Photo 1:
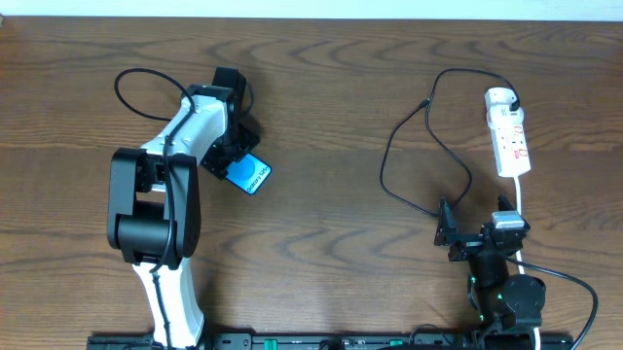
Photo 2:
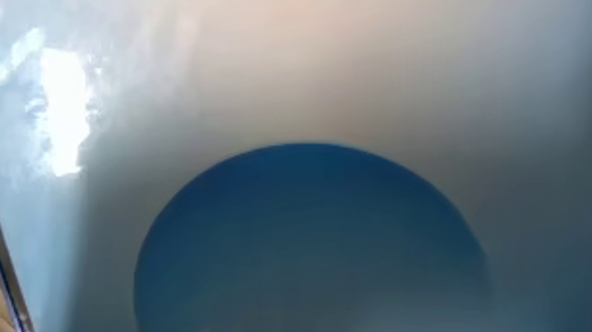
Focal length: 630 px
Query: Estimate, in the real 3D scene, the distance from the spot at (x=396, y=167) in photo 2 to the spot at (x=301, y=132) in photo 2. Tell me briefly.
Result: 1 cm or so.
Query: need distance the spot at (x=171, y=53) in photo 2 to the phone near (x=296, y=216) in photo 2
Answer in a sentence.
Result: It comes to 2 cm.
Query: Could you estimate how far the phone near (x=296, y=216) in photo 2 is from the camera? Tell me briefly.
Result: 7 cm.
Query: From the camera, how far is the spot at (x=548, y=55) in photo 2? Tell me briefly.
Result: Roughly 7 cm from the viewpoint.
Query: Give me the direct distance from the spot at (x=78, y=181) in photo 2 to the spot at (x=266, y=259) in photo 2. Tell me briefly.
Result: Approximately 2 cm.
